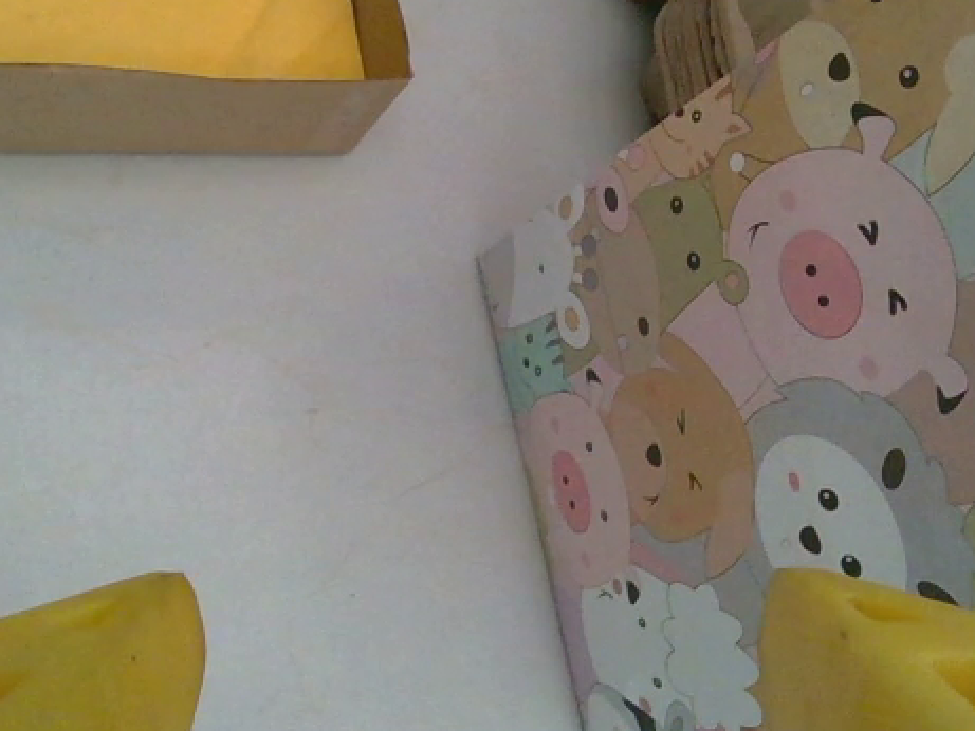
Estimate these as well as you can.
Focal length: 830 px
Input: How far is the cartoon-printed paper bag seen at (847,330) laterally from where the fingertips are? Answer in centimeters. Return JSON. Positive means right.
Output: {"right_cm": 8.9}
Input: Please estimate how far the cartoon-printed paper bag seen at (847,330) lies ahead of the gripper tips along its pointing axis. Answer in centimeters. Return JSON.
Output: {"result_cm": 10.8}
